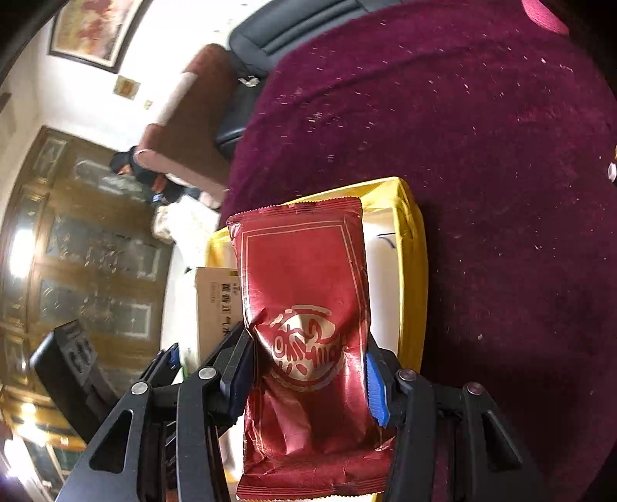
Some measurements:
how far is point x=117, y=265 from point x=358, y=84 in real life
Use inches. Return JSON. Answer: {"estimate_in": 115}
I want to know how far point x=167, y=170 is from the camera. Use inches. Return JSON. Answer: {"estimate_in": 40}
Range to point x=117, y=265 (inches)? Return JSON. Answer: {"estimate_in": 83}
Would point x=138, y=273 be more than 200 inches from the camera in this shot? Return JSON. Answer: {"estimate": false}
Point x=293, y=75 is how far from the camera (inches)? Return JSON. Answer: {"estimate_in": 13}
